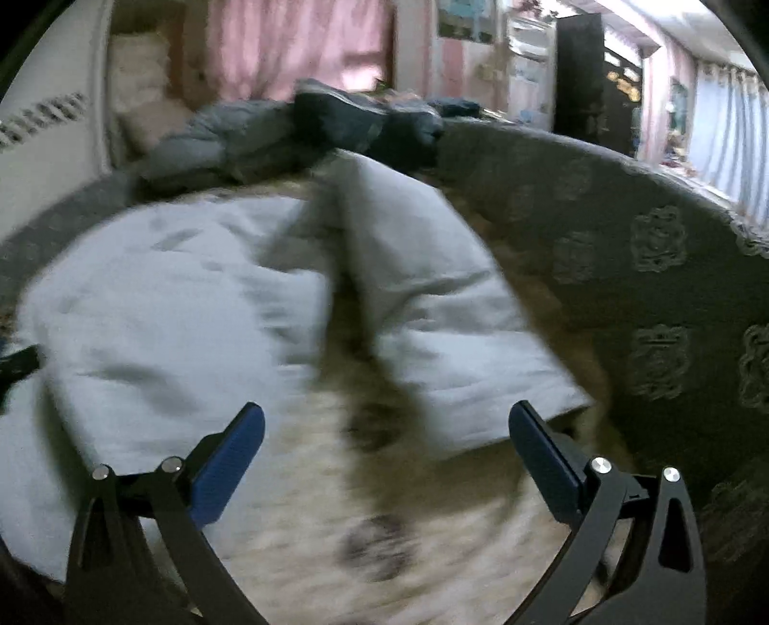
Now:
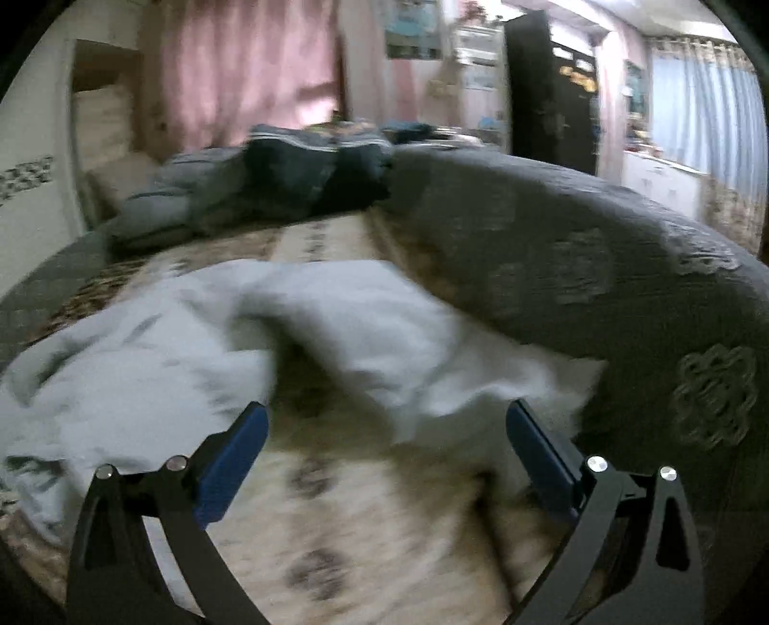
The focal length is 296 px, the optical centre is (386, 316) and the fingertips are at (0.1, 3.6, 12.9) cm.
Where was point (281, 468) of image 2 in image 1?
[333, 415]
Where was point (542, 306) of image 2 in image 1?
[618, 272]
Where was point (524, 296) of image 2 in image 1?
[597, 262]
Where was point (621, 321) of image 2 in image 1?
[695, 291]
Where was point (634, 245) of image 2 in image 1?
[708, 226]
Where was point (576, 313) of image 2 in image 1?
[652, 281]
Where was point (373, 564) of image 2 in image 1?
[448, 533]
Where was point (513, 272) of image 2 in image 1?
[585, 239]
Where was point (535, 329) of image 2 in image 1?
[608, 293]
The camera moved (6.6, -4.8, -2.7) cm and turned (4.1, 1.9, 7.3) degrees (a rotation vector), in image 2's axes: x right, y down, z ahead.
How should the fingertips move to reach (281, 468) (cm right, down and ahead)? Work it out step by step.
Same point in image 1: (333, 415)
Lens distortion: too large to triangulate
Estimated depth ≈ 25.4 cm
Right of the camera ≈ -10.4 cm
Down from the camera ≈ 15.2 cm
From the fingertips = (right, down, depth) − fingertips = (-10.4, 15.2, 25.4) − (0.1, 3.6, 12.9) = (-10.5, 11.6, 12.5) cm
Would the fingertips close on that exact spot? no
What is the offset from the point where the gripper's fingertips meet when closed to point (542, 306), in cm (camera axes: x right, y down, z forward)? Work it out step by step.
Same point in image 1: (618, 272)
Lens distortion: too large to triangulate
Estimated depth ≈ 27.9 cm
Right of the camera ≈ 16.4 cm
Down from the camera ≈ -1.0 cm
From the fingertips = (right, down, depth) − fingertips = (16.4, -1.0, 27.9) − (0.1, 3.6, 12.9) = (16.3, -4.6, 15.0) cm
Would the fingertips close on that exact spot? no
